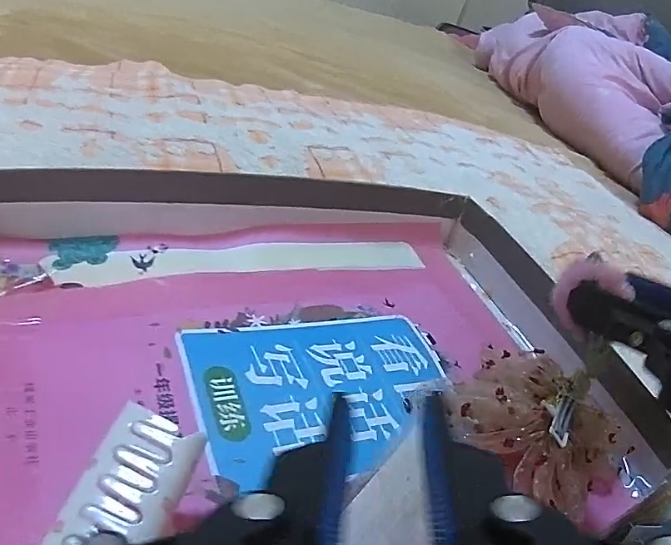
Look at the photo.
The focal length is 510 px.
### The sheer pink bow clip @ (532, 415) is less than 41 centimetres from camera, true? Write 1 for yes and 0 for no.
1

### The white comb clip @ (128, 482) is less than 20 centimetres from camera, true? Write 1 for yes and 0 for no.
1

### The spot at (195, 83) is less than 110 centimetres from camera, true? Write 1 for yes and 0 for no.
1

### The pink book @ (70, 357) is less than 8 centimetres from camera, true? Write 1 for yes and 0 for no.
0

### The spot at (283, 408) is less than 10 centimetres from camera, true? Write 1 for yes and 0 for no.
0

